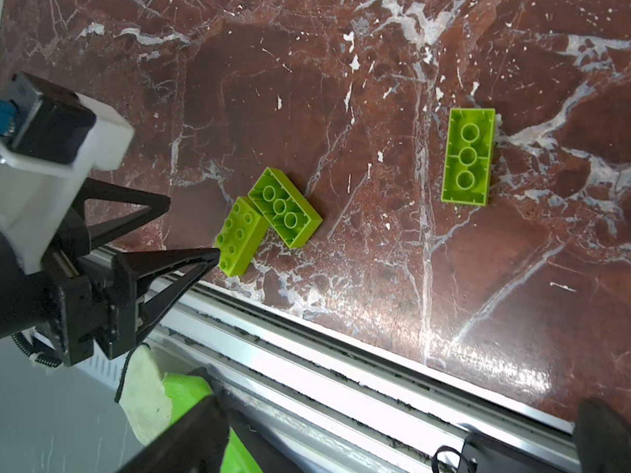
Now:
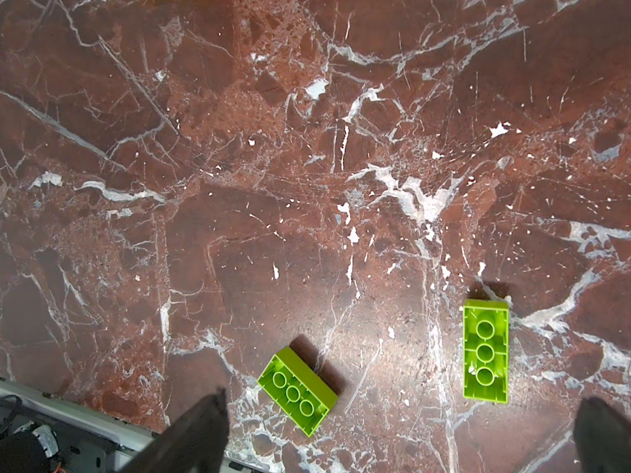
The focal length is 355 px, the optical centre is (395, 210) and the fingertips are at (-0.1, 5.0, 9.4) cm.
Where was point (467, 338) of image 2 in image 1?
[450, 144]
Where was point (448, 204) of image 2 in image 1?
[448, 26]
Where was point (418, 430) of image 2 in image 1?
[396, 254]
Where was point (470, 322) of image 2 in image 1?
[456, 125]
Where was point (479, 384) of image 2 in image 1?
[458, 188]
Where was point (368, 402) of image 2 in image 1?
[350, 227]
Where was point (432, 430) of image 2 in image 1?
[410, 254]
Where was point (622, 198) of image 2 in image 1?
[624, 7]
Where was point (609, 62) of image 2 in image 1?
out of view
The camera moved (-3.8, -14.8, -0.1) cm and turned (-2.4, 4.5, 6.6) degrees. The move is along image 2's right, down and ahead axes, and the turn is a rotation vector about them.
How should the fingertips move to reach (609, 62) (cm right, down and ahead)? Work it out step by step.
Match in image 1: out of view, so can't triangulate
Depth by eye ≈ 24.7 cm
Right of the camera ≈ 15.0 cm
Down from the camera ≈ -9.7 cm
Offset = (right, down, depth) − fingertips = (15.0, -9.7, 24.7) − (-0.1, 5.0, 9.4) = (15.1, -14.7, 15.3) cm
Is that point where the fingertips would close? no
